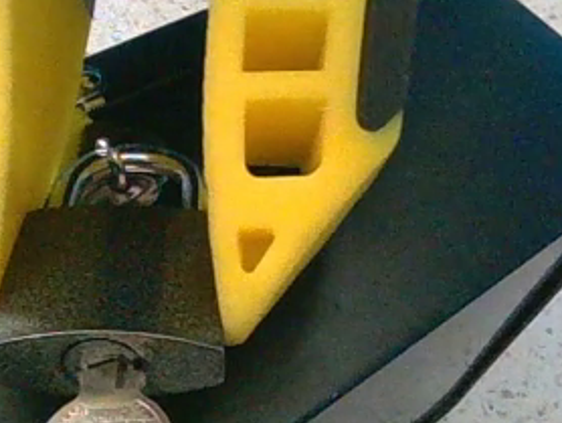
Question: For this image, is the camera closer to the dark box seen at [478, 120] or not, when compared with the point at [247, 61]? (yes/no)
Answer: no

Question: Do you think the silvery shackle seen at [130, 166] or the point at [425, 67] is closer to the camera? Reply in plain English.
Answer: Comparing how far the silvery shackle seen at [130, 166] and the point at [425, 67] are from the camera, the nearer is the silvery shackle seen at [130, 166].

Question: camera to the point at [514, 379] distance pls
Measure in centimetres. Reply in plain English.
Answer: In this image, the depth of the point at [514, 379] is roughly 33.2 centimetres.

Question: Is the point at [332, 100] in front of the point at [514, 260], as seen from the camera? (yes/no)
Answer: yes

